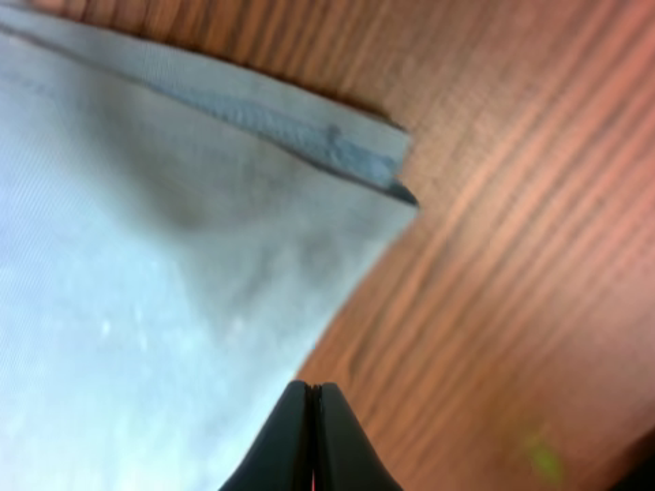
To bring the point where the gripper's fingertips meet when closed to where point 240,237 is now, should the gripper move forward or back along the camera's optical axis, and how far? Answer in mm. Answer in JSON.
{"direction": "forward", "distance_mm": 45}

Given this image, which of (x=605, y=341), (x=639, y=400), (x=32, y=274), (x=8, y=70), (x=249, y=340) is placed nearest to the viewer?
(x=8, y=70)

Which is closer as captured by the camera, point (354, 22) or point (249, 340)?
point (354, 22)

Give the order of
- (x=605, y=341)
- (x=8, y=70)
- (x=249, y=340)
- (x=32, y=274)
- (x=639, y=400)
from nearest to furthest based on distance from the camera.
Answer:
(x=8, y=70) → (x=32, y=274) → (x=249, y=340) → (x=605, y=341) → (x=639, y=400)

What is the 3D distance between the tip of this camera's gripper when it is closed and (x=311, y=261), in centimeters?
6.2

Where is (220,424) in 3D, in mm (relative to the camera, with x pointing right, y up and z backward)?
(-45, -76, -185)

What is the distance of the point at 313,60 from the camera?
116 millimetres

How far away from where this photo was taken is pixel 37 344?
5.88 inches

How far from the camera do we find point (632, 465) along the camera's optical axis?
0.245m

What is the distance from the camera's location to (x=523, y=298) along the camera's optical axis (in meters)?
0.174

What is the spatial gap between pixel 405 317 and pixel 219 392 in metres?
0.080

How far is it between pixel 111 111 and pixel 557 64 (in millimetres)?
124

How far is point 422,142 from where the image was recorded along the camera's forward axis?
0.133 metres

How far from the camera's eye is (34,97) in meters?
0.109

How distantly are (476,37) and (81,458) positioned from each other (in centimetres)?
21.6

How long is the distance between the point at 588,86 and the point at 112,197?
0.471 ft

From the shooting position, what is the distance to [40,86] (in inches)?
4.26

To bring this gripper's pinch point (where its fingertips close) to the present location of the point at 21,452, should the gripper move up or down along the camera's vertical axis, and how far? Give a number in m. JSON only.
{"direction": "down", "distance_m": 0.051}

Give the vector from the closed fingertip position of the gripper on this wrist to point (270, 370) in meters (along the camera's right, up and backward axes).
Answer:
(-0.019, -0.014, -0.078)

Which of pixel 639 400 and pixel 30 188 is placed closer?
pixel 30 188

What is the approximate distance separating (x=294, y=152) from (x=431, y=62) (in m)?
0.045

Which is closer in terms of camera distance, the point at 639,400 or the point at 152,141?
the point at 152,141

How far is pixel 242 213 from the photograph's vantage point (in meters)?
0.136

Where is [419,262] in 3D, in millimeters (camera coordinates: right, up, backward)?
(32, -6, -157)

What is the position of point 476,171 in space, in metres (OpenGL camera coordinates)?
(0.047, 0.024, -0.141)

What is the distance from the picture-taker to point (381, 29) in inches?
4.52

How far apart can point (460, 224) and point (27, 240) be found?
13.7 centimetres
